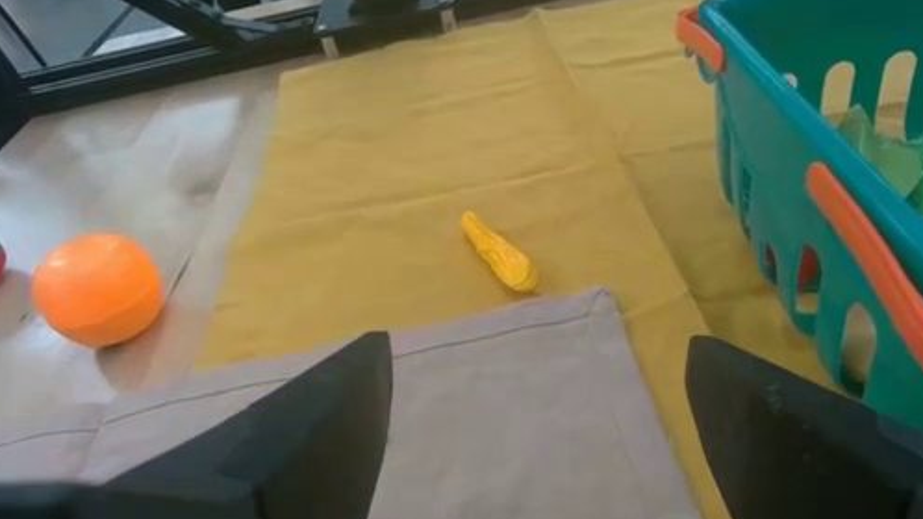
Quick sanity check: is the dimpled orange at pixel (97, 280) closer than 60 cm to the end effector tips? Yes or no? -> yes
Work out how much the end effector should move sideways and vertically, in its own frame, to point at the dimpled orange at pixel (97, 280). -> 19.2 cm to the left, 4.7 cm down
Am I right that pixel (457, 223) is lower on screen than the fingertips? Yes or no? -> no
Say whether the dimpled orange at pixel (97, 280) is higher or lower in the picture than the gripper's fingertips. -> higher
